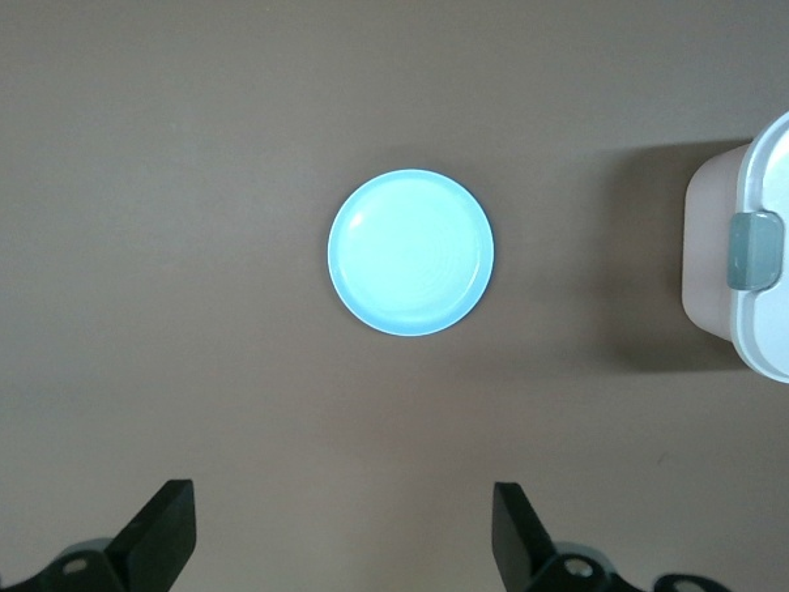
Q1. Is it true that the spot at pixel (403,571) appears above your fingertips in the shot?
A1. no

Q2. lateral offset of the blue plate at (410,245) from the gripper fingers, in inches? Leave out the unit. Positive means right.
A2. 2.0

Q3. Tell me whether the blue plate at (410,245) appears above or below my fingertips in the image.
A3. above

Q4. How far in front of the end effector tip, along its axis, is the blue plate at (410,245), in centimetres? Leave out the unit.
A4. 42.7

